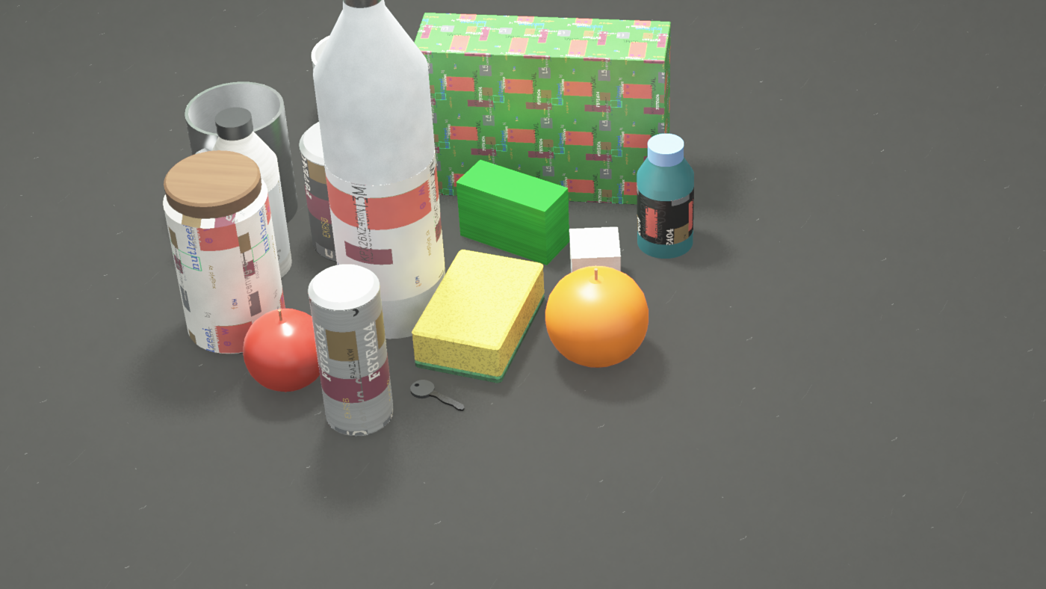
the bottle at pixel [665, 199] camera range	5.3 feet
the can at pixel [351, 349] z distance from camera	4.7 feet
pixel [257, 66] distance from viewpoint	6.3 feet
further back: pixel [296, 181] or the key at pixel [429, 391]	Pixel [296, 181]
Euclidean the key at pixel [429, 391]–the can at pixel [351, 349]	0.4 feet
estimated depth of pixel [74, 323]	5.3 feet
viewer distance to the jar at pixel [222, 247]	4.9 feet
pixel [587, 98] distance from viewpoint	5.4 feet
